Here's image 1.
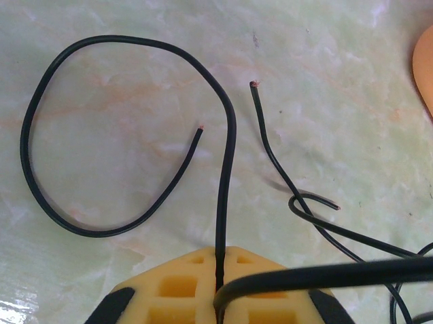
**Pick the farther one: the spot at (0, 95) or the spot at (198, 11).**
spot at (198, 11)

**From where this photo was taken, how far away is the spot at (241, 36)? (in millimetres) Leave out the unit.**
171

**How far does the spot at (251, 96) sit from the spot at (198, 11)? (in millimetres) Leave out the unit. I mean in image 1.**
62

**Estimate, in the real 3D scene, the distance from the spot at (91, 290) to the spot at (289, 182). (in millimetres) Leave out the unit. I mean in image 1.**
126

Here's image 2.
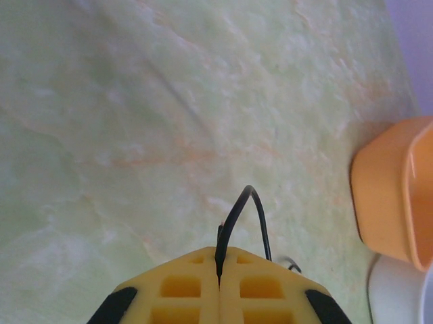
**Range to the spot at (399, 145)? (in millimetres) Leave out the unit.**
297

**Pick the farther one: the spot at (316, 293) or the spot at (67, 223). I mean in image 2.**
spot at (67, 223)

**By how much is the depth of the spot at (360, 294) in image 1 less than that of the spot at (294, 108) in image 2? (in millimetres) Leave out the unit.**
77

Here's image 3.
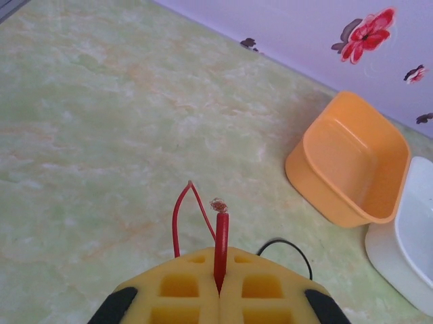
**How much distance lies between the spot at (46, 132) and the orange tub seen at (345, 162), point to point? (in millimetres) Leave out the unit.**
459

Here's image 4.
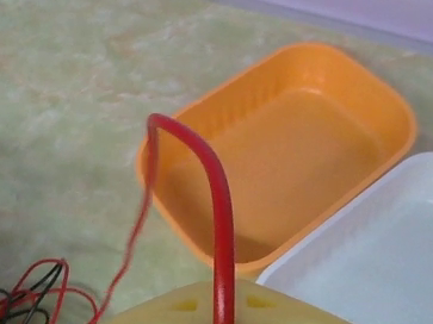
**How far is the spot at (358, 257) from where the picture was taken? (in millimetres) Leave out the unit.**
423

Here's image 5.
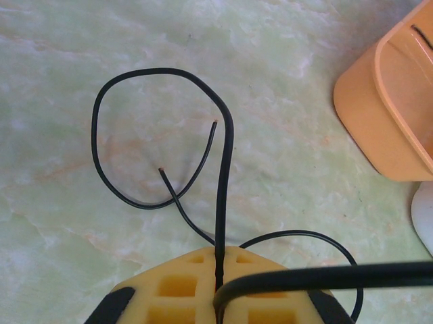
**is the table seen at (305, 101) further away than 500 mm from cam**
Nope.

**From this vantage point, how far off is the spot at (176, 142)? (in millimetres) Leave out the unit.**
218

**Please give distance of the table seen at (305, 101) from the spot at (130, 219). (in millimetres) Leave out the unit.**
209

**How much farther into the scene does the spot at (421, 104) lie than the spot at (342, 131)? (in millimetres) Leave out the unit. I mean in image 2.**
224

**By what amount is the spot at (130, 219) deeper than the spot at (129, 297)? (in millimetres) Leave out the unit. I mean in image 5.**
133

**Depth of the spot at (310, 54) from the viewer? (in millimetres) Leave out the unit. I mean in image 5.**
299

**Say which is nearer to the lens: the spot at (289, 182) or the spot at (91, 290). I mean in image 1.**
spot at (91, 290)

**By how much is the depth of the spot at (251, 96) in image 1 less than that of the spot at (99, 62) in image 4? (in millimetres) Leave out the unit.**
394

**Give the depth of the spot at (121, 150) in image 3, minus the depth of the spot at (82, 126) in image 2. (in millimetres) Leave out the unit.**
178

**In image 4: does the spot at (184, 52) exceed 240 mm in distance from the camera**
Yep.

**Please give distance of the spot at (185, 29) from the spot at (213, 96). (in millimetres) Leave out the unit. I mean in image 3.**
164

